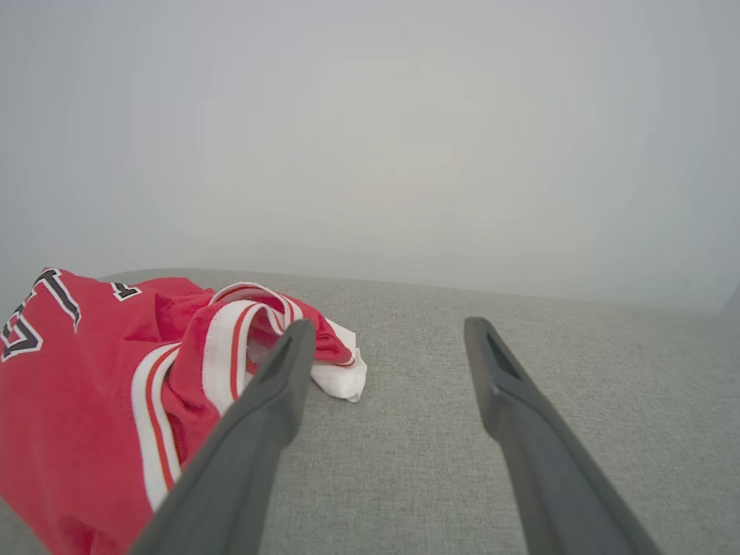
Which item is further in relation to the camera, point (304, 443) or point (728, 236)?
point (728, 236)

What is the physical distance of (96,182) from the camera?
1.896 feet

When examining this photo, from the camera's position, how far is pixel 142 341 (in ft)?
0.712

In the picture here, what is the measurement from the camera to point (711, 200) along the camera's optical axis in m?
0.549

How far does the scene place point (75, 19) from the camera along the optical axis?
1.563 ft

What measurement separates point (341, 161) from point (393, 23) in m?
0.181

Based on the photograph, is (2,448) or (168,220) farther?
(168,220)

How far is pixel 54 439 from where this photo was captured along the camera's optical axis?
0.175 meters

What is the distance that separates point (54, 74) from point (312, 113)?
337 mm

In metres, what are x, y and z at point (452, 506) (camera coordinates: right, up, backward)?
(0.045, -0.127, -0.201)

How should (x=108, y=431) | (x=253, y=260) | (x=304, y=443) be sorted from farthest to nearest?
(x=253, y=260) → (x=304, y=443) → (x=108, y=431)

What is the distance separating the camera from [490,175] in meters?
0.549

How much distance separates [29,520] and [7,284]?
2.281 feet

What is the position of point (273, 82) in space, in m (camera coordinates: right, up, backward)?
(-0.124, 0.252, -0.505)

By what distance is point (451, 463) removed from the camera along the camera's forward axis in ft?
0.732

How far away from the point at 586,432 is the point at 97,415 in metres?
0.292

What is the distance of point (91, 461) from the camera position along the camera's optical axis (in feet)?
0.561

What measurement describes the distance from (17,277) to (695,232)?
1139 millimetres

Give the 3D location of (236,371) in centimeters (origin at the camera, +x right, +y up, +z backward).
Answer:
(-7.5, -5.3, -21.7)

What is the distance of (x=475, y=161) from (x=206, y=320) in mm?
449

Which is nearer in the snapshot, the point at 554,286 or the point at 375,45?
the point at 375,45

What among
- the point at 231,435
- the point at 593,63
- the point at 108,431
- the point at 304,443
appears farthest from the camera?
the point at 593,63

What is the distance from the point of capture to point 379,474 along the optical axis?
0.709 ft
